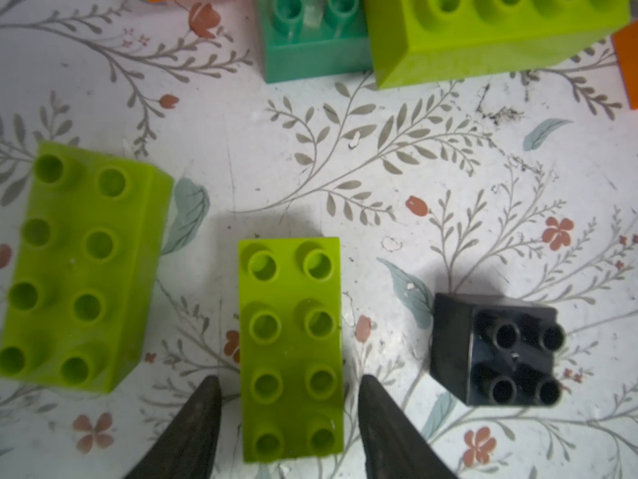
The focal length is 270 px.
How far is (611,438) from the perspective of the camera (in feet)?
0.407

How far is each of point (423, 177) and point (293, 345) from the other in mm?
74

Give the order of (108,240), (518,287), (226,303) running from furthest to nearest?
(518,287) → (226,303) → (108,240)

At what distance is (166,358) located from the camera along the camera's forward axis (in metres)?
0.086

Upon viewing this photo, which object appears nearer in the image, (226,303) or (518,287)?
(226,303)

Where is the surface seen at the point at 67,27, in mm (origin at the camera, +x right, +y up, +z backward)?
(-84, 66, -80)

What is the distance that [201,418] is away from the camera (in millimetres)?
72

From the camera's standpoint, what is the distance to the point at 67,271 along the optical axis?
66 millimetres

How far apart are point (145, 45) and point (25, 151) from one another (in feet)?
0.169

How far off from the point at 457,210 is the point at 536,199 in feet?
0.110

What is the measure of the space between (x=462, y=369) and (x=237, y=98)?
0.375 ft

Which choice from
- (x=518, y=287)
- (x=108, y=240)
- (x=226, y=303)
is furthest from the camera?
(x=518, y=287)

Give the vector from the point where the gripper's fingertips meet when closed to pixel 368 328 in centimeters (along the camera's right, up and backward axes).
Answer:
(2.7, 1.9, -0.5)

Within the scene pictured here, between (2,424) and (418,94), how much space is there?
0.582 feet

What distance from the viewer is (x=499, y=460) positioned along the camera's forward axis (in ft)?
0.375

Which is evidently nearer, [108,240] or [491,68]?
[108,240]

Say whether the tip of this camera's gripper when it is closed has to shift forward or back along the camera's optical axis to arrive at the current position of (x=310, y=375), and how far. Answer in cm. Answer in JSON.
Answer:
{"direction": "back", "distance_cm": 1.9}

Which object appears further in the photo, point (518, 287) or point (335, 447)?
point (518, 287)

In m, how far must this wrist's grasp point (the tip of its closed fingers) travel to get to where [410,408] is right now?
0.044

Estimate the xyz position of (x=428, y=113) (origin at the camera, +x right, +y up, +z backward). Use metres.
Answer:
(0.040, 0.044, -0.104)

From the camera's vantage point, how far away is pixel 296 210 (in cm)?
9.5

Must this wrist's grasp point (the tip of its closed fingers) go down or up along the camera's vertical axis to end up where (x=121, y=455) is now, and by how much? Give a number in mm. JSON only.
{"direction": "down", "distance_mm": 18}

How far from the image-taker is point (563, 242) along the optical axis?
116 mm

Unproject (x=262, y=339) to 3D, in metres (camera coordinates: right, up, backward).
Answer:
(-0.016, -0.027, -0.075)

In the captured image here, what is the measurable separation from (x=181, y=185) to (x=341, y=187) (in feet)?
0.183

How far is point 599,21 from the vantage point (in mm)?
80

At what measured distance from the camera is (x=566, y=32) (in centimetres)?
7.9
